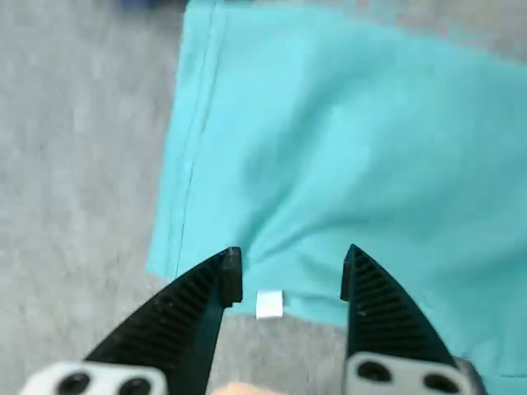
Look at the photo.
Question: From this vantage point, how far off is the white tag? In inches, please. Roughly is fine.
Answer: 8

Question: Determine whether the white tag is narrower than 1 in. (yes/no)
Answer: Yes

